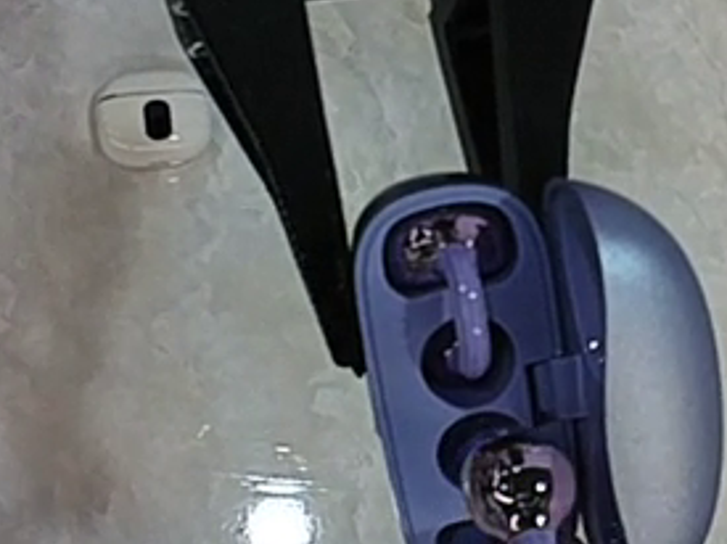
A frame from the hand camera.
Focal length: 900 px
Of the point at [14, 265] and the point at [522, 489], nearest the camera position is the point at [522, 489].
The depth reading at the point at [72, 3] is 0.424 m.
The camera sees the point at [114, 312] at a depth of 0.394 m.
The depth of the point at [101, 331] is 0.391 m.
